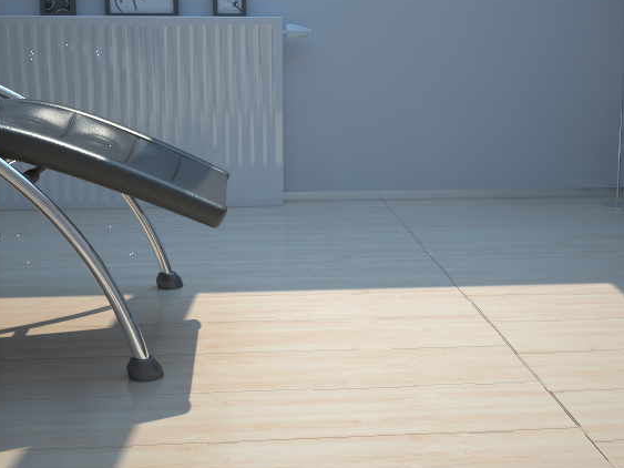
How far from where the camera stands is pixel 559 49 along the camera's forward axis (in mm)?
4279

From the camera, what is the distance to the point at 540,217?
12.9 feet

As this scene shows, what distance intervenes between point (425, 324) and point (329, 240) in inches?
41.8

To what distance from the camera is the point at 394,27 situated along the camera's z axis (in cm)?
421

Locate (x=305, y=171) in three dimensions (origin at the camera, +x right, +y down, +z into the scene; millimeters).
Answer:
(-29, -275, 4303)

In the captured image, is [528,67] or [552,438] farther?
[528,67]

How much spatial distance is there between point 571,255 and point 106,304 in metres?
1.52

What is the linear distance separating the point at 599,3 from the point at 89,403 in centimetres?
314

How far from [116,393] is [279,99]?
2.26 meters

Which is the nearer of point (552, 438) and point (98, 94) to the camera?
point (552, 438)

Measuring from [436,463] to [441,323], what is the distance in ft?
2.71

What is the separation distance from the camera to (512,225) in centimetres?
376

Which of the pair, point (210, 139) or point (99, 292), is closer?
point (99, 292)

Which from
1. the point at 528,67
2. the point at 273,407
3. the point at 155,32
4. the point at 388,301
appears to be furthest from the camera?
the point at 528,67

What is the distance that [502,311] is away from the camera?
261cm

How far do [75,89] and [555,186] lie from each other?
2.14 meters

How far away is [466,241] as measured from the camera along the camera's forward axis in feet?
11.4

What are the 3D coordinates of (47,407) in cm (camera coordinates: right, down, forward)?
(-52, 34, 197)

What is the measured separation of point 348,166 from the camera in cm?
431

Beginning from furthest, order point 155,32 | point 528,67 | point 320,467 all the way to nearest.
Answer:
1. point 528,67
2. point 155,32
3. point 320,467

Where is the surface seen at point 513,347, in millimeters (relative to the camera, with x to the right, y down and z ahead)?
(472, 265, 2308)

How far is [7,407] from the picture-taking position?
77.5 inches

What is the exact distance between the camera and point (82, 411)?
1942mm
